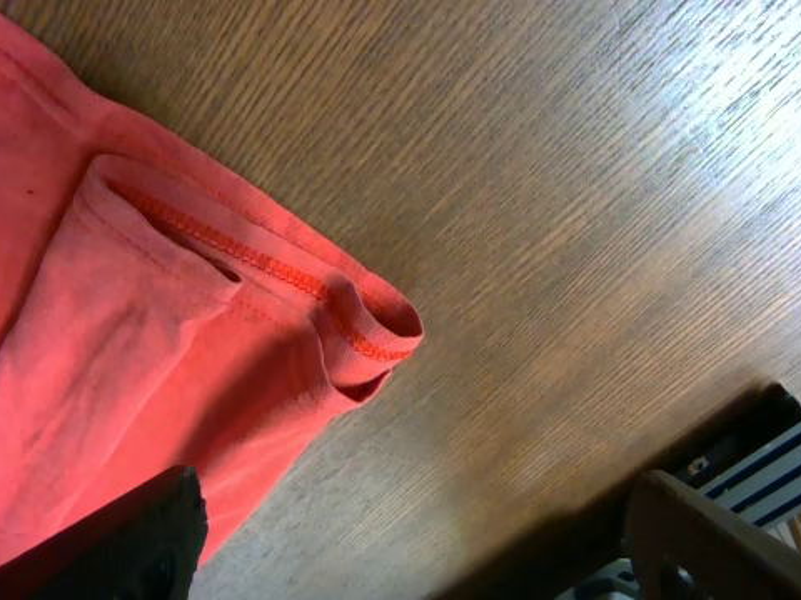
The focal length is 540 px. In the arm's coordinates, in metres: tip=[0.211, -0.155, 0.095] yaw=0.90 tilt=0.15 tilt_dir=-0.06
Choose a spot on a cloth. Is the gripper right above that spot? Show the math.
Cloth: at (141, 330)
Spot straight below the gripper: (391, 240)
Offset right in the picture: about -0.088 m
Offset up in the picture: about -0.028 m
Picture right, in the arm's axes = (cos(yaw), sin(yaw)) = (cos(0.90), sin(0.90)) = (0.622, 0.783)
Picture up, in the arm's axes = (-sin(yaw), cos(yaw)) = (-0.783, 0.622)
Move = offset right * picture right + offset up * picture up = -0.088 * (0.622, 0.783) + (-0.028) * (-0.783, 0.622) = (-0.033, -0.086) m
Target = tip + move = (0.211, -0.155) + (-0.033, -0.086) = (0.178, -0.241) m
Distance to move = sqrt((-0.033)^2 + (-0.086)^2) = 0.092 m
Lined up (within 0.02 m)? 0.092 >= 0.02, so no
